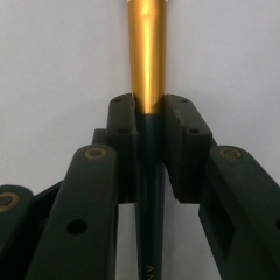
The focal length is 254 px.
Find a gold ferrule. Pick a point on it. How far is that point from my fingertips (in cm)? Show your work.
Where the fingertips would meet: at (145, 129), depth ≈ 10.8 cm
Gold ferrule: at (147, 53), depth ≈ 9.7 cm
Ahead = object depth − fingertip depth = 9.7 − 10.8 = -1.1 cm
Right of the fingertips ≈ 0.0 cm
Down from the fingertips ≈ -2.9 cm
Distance = √(ahead² + right² + down²) = √((-1.1)² + 0.0² + (-2.9)²) = 3.1 cm
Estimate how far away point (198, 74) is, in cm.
11.3
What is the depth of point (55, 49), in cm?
11.5
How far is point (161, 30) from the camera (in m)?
0.10
